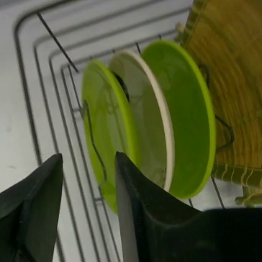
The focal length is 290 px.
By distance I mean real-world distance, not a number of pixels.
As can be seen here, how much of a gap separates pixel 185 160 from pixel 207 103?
5.2 centimetres

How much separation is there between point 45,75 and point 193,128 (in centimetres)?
23.9

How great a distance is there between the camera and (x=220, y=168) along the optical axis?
11.22 inches

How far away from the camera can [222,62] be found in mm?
261

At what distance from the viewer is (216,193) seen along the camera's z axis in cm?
32.6

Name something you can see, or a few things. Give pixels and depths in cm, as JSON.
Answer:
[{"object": "cream plate", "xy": [145, 117], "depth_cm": 23.4}]

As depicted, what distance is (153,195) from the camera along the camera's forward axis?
9.1cm

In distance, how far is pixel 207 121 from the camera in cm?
21.0

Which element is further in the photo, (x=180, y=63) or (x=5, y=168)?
(x=5, y=168)

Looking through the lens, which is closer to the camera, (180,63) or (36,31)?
(180,63)

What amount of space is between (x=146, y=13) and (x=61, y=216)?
0.950 ft

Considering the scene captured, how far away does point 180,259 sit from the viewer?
0.044 metres

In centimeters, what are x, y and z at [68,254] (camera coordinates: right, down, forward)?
(-7.1, 14.1, 32.2)

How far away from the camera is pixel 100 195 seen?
328mm

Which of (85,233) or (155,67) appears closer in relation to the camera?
(155,67)

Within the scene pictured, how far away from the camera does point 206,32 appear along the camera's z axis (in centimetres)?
25.7

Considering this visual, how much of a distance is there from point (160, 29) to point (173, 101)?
17.3cm

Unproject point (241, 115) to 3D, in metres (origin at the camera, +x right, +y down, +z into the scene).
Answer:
(0.095, -0.014, 0.257)
